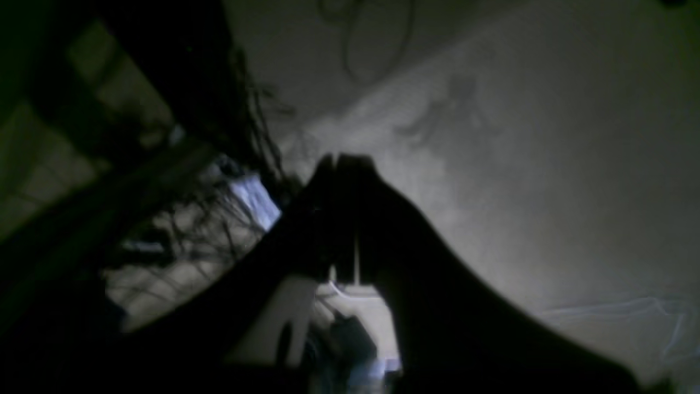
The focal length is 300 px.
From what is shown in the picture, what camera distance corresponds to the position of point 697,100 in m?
0.180

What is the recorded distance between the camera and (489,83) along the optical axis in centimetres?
17.7

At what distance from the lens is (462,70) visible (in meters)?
0.174

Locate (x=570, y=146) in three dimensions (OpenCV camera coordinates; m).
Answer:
(0.140, -0.032, 0.190)

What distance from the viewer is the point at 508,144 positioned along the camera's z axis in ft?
0.623

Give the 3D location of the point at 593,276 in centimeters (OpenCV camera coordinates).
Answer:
(18.4, 5.9, 22.5)

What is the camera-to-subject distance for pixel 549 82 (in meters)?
0.176

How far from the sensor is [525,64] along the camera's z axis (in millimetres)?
173

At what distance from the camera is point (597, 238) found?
21.4cm

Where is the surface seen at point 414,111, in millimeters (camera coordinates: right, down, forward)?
(39, -52, 183)

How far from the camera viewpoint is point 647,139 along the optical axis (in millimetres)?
188

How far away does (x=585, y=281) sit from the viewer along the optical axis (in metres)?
0.227
